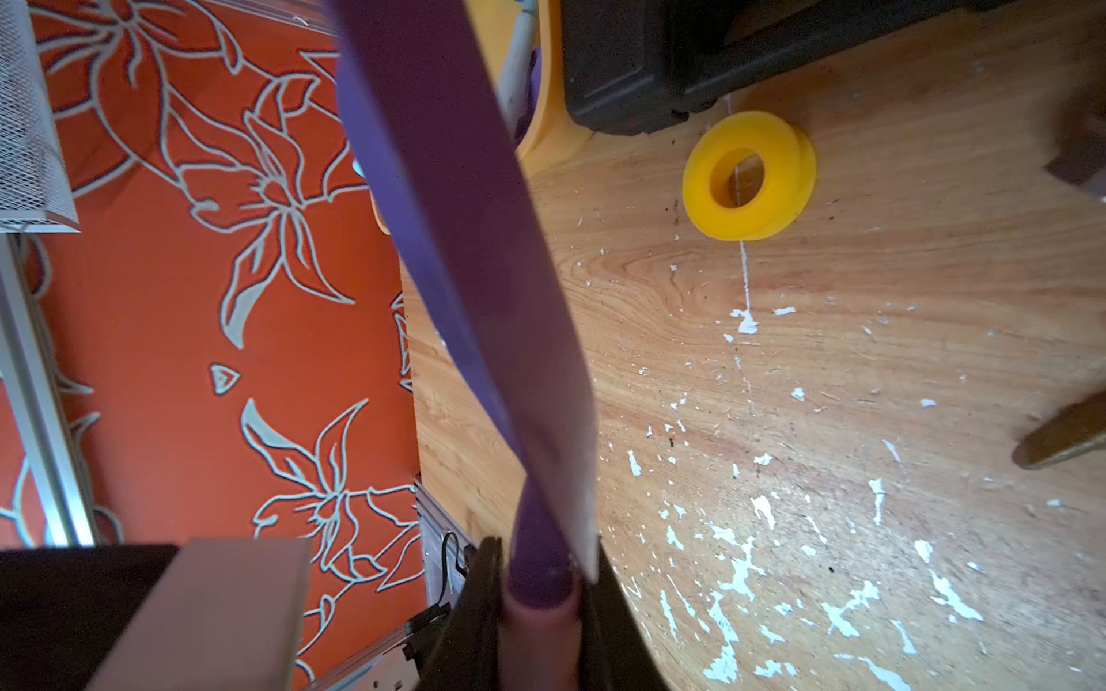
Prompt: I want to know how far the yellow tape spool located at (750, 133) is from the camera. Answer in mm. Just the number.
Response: 190

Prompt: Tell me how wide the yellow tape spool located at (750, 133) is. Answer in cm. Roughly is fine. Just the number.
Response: 6

